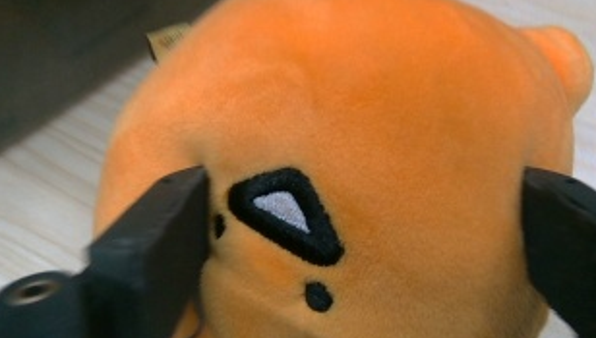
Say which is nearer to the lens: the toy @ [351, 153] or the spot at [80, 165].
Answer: The toy @ [351, 153].
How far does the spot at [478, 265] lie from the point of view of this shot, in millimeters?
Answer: Maybe 80 millimeters.
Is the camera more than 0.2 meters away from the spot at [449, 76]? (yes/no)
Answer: No.
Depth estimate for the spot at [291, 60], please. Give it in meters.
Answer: Looks like 0.083 meters.
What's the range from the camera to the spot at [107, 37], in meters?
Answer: About 0.214 meters.
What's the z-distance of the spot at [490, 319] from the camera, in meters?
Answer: Close to 0.081 meters.
